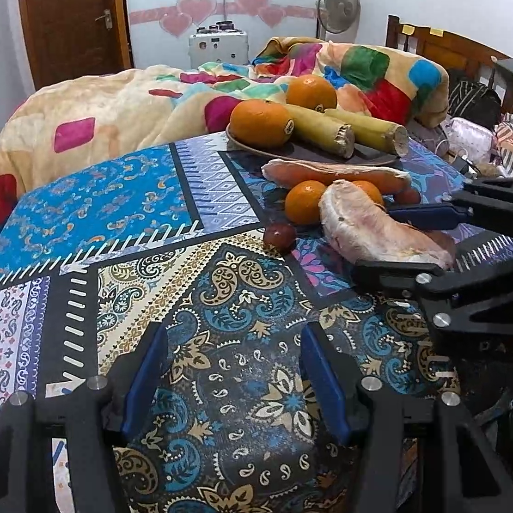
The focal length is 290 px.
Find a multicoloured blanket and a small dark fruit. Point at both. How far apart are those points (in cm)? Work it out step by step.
Multicoloured blanket: pixel (73, 125), depth ≈ 47.1 cm
Small dark fruit: pixel (278, 234), depth ≈ 17.6 cm
Gap across the image ≈ 44.0 cm
Depth gap = 47.1 - 17.6 = 29.5 cm
Total distance = √(gap across the image² + depth gap²) = √(44.0² + 29.5²) = 53.0 cm
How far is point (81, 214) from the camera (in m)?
0.229
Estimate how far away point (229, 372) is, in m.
0.125
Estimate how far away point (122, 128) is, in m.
0.467
